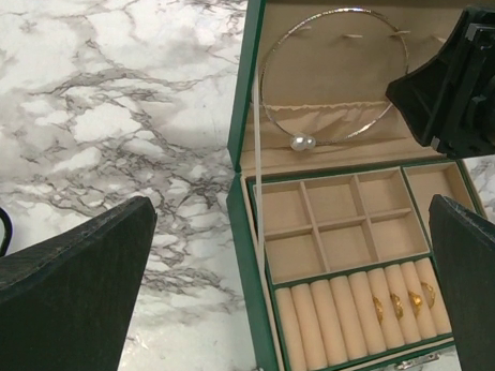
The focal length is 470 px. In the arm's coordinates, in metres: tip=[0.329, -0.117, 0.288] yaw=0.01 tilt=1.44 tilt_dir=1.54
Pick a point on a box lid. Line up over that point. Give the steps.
Box lid: pixel (332, 70)
Spot straight below the gripper: (205, 345)
Offset right in the image ≈ 0.063 m
Offset up in the image ≈ 0.180 m
Image right, in the arm's axes = (cos(yaw), sin(yaw)) = (cos(0.01), sin(0.01)) = (1.000, 0.010)
Image up, in the arm's axes = (-sin(yaw), cos(yaw)) = (-0.010, 1.000)
Move = offset right · image right + offset up · image up = 0.063 · (1.000, 0.010) + 0.180 · (-0.010, 1.000) = (0.061, 0.181) m
Target = tip + move = (0.329, -0.117) + (0.061, 0.181) = (0.390, 0.064) m
Distance to move = √(0.061² + 0.181²) = 0.191 m
Lined up to begin with (within 0.02 m)? 0.191 ≥ 0.02, so no
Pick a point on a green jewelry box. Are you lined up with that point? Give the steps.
Green jewelry box: pixel (338, 270)
Spot straight below the gripper: (205, 345)
Offset right in the image ≈ 0.098 m
Offset up in the image ≈ 0.055 m
Image right, in the arm's axes = (cos(yaw), sin(yaw)) = (cos(0.01), sin(0.01)) = (1.000, 0.010)
Image up, in the arm's axes = (-sin(yaw), cos(yaw)) = (-0.010, 1.000)
Move = offset right · image right + offset up · image up = 0.098 · (1.000, 0.010) + 0.055 · (-0.010, 1.000) = (0.097, 0.056) m
Target = tip + move = (0.329, -0.117) + (0.097, 0.056) = (0.426, -0.061) m
Distance to move = √(0.097² + 0.056²) = 0.112 m
Lined up (within 0.02 m)? 0.112 ≥ 0.02, so no
